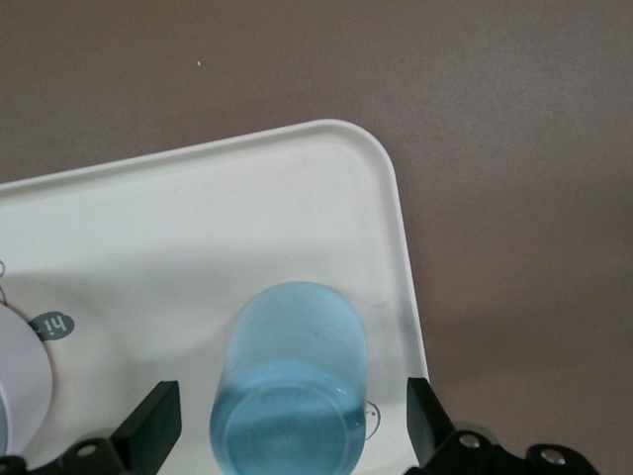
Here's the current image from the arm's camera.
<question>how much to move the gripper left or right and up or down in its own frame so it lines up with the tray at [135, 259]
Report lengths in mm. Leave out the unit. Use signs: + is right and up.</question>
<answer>[-90, 49]</answer>
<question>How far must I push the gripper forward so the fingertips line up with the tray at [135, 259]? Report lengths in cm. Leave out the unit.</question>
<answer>4.7</answer>
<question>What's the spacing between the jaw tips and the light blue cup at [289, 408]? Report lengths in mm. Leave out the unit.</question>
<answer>39</answer>
